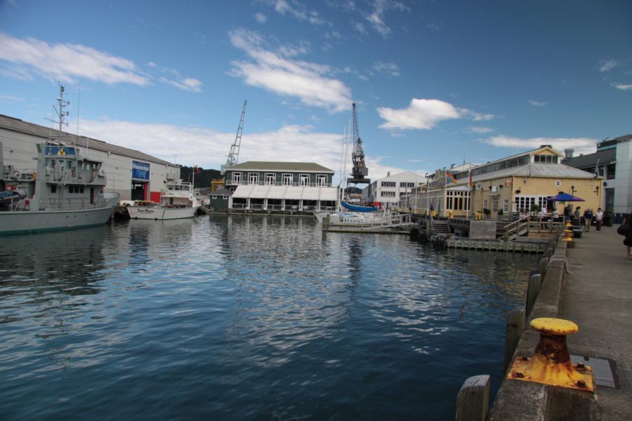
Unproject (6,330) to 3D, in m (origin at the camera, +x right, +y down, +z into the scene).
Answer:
(-7.77, 3.01, 9.74)

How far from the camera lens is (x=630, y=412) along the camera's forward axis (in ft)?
13.1

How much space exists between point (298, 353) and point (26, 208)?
3535 centimetres

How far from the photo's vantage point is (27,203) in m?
34.3

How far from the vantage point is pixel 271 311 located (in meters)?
11.9

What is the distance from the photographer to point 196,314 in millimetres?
11453

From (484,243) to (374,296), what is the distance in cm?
1725

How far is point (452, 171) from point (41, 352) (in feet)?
236

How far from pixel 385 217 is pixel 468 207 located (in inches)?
440

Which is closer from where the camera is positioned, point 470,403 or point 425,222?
point 470,403

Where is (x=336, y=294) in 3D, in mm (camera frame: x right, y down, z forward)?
(733, 3074, 14211)

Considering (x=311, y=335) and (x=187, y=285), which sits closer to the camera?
(x=311, y=335)

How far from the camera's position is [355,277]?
17.5 m

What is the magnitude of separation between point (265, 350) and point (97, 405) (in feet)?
11.3

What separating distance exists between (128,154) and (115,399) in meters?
72.9

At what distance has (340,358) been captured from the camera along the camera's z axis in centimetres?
862

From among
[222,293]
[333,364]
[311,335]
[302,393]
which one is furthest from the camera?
[222,293]

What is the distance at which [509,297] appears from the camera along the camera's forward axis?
1444 cm

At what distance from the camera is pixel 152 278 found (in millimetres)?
16234

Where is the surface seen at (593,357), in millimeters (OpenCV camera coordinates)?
(3799, 2017, 5320)

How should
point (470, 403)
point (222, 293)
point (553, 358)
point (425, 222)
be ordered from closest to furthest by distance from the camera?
point (470, 403)
point (553, 358)
point (222, 293)
point (425, 222)

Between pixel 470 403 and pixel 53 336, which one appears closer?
pixel 470 403

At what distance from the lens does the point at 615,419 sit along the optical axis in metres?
3.86
